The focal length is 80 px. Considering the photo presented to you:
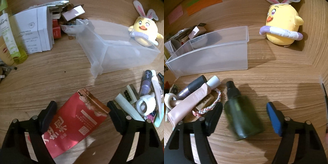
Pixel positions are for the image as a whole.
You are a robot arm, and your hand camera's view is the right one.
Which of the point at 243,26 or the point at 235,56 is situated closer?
the point at 235,56

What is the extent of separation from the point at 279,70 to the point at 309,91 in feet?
0.296

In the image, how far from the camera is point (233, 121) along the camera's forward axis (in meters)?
0.087

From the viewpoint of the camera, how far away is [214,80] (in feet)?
0.460

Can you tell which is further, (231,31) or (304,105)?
(231,31)

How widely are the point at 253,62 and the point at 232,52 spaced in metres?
0.076

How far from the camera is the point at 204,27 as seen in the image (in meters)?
0.295

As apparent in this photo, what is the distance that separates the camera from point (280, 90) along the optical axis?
5.55 inches

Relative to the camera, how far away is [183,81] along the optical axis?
0.183 meters

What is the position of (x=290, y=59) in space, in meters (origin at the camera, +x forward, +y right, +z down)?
(0.202, 0.136, -0.070)

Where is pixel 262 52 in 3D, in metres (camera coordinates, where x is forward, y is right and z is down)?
(0.232, 0.054, -0.096)

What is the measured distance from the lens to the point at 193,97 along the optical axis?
0.120 meters

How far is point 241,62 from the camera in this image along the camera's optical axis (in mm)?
168

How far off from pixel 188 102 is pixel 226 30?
25.6cm

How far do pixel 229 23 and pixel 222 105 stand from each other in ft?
1.237

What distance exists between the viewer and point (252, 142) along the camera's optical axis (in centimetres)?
8.9

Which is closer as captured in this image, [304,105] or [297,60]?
[304,105]
